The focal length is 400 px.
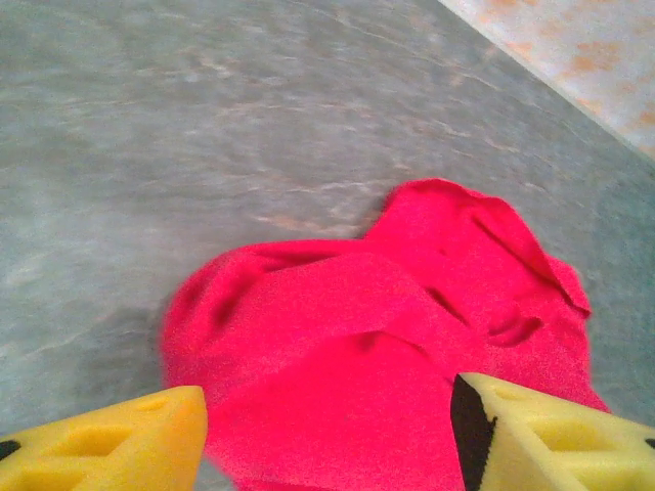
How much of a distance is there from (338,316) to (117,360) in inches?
5.37

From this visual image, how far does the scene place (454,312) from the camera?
1.021 ft

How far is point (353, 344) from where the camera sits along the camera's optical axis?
25.0cm

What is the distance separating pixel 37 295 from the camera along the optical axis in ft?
0.75

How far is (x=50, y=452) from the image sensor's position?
0.202 feet

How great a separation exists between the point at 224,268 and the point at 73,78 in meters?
0.16

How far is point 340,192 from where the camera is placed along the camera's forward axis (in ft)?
1.09

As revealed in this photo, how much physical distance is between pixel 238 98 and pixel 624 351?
1.661 feet

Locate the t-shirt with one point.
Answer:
[409, 308]

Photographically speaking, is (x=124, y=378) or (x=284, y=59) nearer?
(x=124, y=378)

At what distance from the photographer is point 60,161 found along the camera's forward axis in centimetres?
24.7

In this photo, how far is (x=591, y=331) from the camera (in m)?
0.45

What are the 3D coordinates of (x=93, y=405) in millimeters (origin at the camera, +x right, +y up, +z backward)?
(-133, -93, -232)

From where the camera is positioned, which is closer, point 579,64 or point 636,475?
point 636,475

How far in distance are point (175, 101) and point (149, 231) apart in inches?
3.80

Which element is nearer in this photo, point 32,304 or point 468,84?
point 32,304

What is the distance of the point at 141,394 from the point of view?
0.24 meters

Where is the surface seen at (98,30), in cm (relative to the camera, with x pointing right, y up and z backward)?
(-15.2, 14.7, -27.0)
